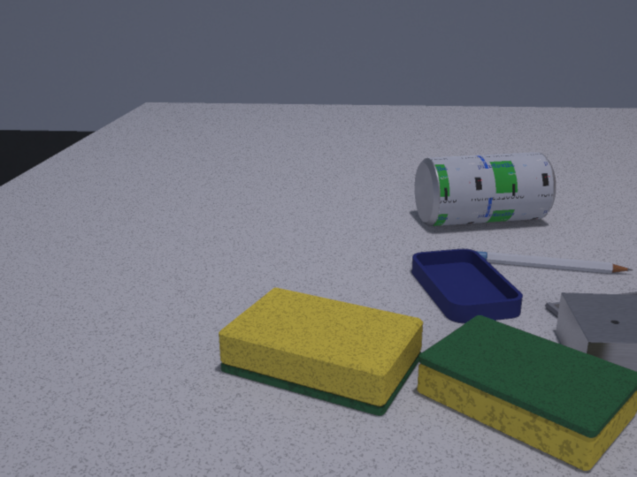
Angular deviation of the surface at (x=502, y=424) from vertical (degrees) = 0
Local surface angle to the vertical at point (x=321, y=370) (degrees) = 0
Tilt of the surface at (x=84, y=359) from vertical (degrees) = 90
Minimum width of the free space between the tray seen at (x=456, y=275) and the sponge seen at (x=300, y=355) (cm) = 5.7
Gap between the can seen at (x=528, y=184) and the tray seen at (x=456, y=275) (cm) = 6.8
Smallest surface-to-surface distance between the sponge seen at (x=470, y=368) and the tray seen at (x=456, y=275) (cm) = 3.7
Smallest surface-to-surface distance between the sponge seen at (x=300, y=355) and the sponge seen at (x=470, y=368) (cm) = 0.9
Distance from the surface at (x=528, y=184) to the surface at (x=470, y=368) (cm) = 31.0
